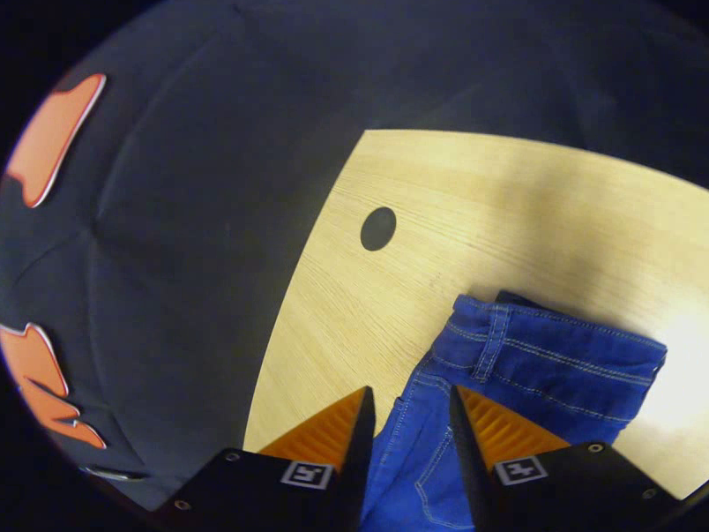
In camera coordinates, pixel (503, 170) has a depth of 19.1 centimetres.
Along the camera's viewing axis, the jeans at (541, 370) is 12.7 centimetres out.
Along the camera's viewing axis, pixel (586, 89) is 26.4 centimetres out.
